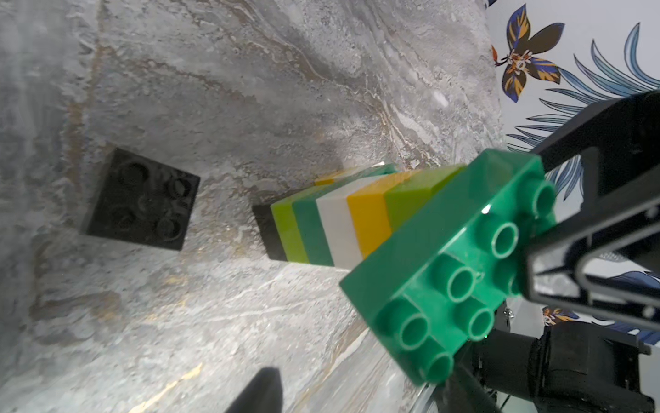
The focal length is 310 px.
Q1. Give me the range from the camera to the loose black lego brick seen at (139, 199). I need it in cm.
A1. 12.9 centimetres.

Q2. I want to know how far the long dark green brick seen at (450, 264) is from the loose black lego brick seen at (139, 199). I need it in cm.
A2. 11.7 centimetres.

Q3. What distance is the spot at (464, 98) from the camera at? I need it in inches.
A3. 14.7 inches.

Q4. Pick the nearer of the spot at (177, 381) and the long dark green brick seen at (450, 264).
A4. The long dark green brick seen at (450, 264).

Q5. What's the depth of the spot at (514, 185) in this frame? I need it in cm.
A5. 8.1 centimetres.

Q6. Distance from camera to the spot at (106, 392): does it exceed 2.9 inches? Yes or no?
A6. Yes.

